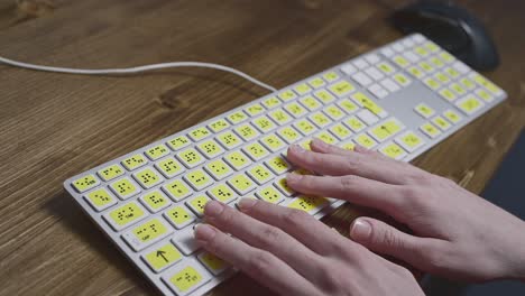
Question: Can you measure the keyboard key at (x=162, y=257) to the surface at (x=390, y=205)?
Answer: 157 millimeters

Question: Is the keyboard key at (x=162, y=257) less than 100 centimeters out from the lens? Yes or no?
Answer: yes

